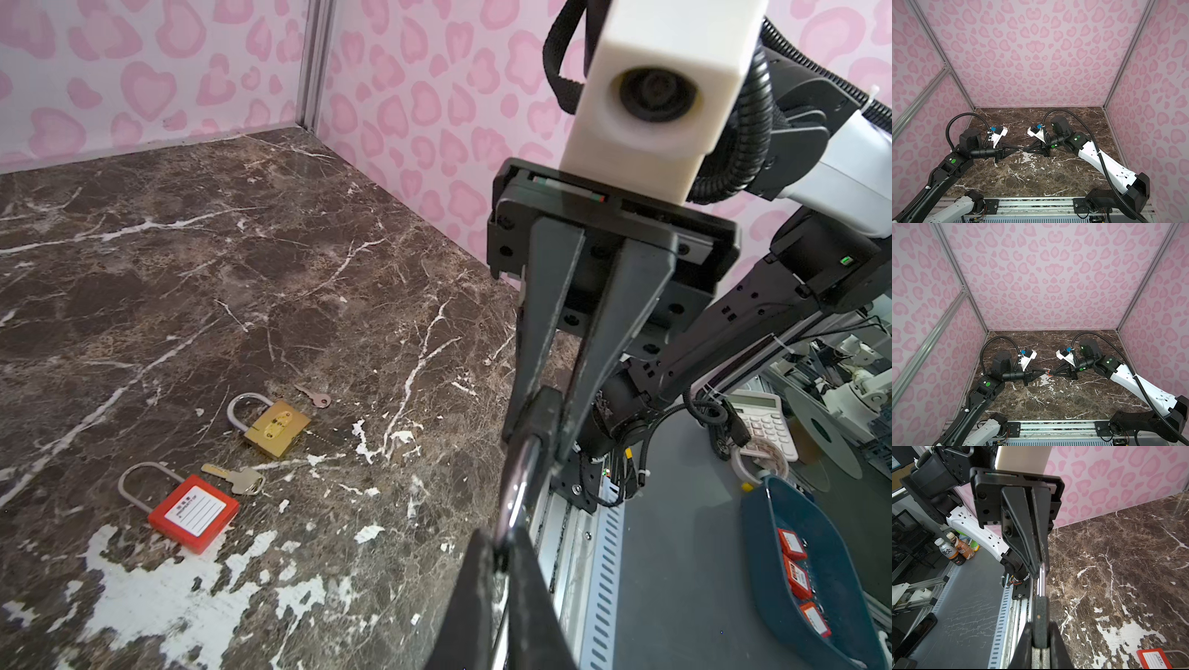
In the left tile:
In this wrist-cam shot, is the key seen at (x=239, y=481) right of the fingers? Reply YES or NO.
NO

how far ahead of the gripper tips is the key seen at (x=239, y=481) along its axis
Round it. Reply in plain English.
8 inches from the fingertips.

